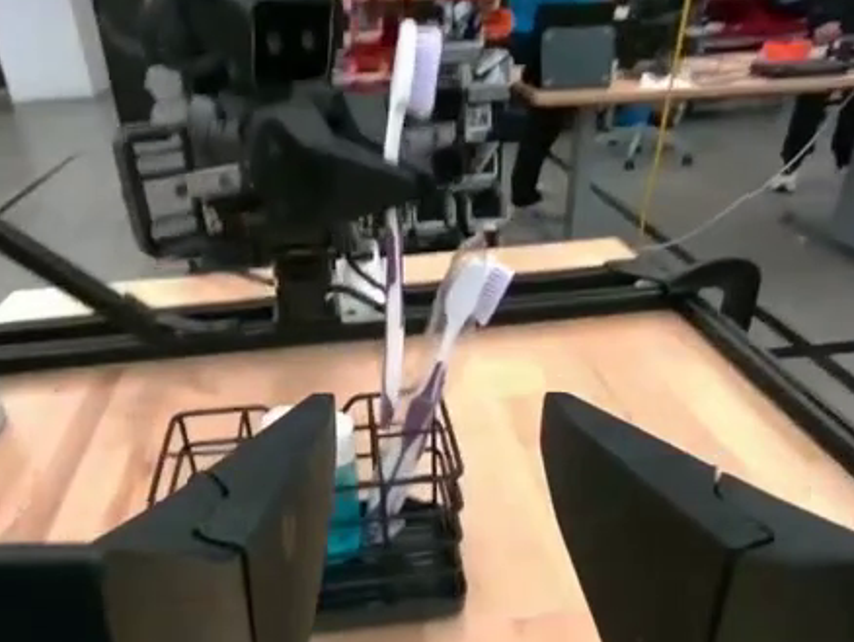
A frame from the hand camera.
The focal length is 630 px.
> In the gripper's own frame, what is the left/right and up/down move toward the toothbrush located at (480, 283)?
Right: 3.8 cm, down: 3.8 cm.
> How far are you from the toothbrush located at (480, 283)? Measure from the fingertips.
19.7 cm.
